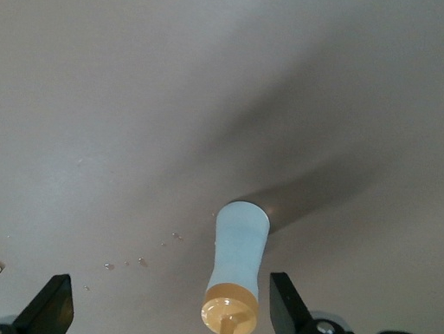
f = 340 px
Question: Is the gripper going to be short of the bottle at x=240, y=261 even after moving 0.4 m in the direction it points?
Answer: no

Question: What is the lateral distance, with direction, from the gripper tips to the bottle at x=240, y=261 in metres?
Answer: right 0.061 m

